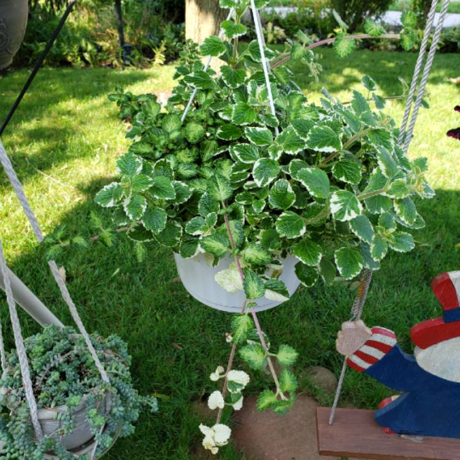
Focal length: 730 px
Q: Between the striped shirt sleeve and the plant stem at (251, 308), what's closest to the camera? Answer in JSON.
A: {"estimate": "plant stem"}
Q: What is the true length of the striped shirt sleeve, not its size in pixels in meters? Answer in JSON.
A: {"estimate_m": 0.10}
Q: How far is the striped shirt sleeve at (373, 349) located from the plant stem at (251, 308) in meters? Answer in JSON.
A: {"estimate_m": 0.34}
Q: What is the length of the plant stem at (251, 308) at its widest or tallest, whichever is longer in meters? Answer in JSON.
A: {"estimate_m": 0.33}
